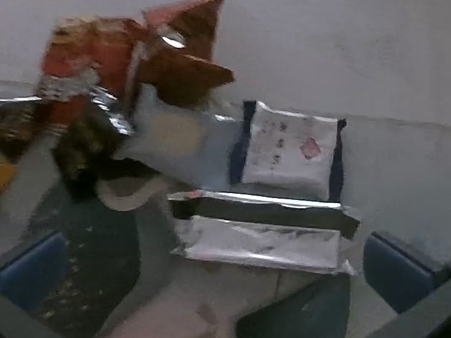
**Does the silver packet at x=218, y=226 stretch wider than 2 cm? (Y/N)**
Y

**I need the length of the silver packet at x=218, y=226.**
That's around 12.2 cm.

